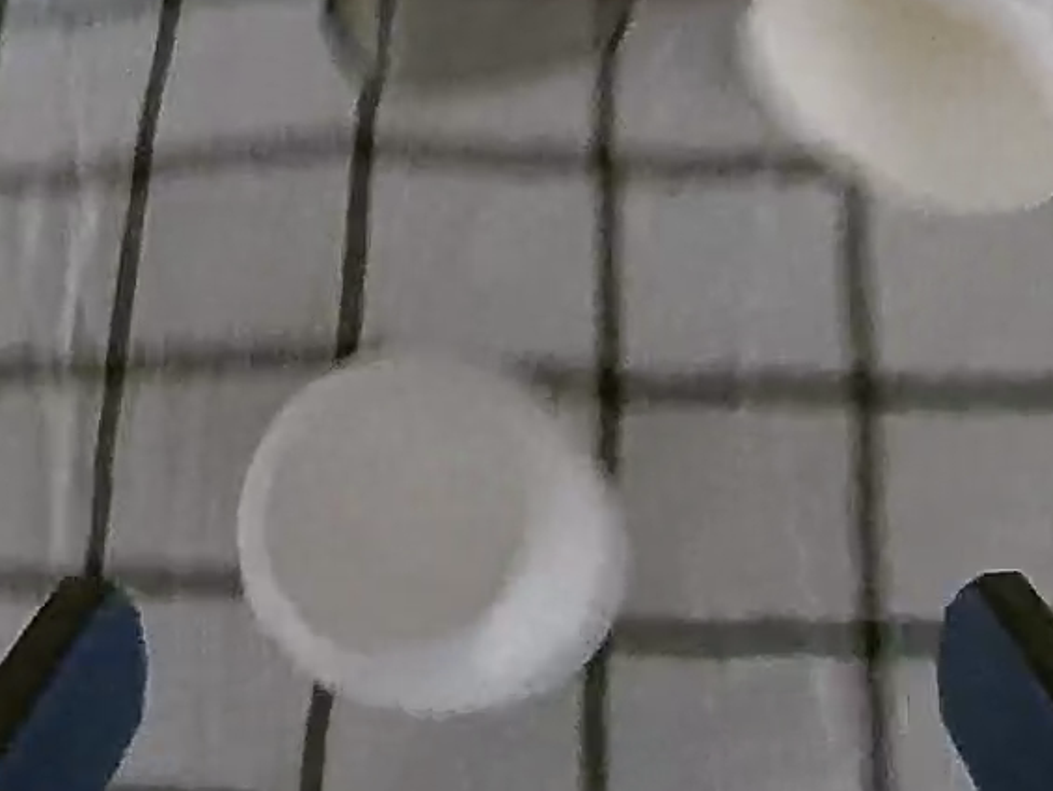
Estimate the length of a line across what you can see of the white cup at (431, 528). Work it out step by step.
Physical size ≈ 6.0 cm
Edge pixels: (431, 359), (431, 713)
Size in the image = 713 - 359 = 354 px
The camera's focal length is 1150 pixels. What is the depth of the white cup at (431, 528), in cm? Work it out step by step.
Distance from the camera = focal length * physical size / size in the image = 1150 * 6.0 / 354 = 19.5 cm
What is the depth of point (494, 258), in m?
0.27
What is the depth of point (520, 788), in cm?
22.7
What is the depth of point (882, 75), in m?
0.24
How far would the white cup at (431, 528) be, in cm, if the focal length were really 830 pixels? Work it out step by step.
Distance from the camera = focal length * physical size / size in the image = 830 * 6.0 / 354 = 14.1 cm
